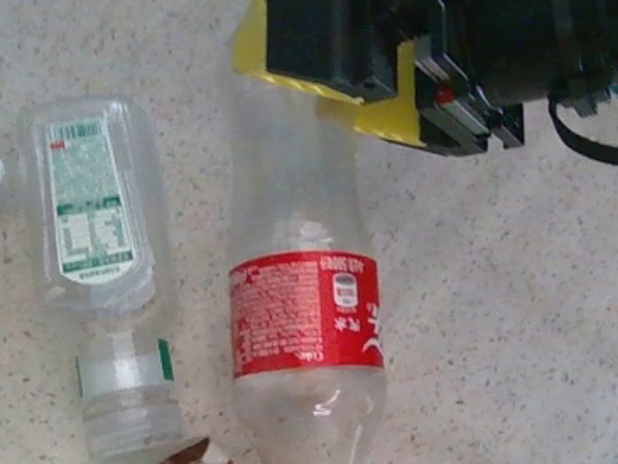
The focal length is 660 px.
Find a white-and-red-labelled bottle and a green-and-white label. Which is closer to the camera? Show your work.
White-and-red-labelled bottle: pixel (309, 397), depth ≈ 24.7 cm
Green-and-white label: pixel (95, 247), depth ≈ 27.9 cm
Compare the depths: 24.7 < 27.9
Closer to the camera: white-and-red-labelled bottle
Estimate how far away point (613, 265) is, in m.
0.43
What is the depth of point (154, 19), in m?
0.41
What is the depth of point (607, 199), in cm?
45.5
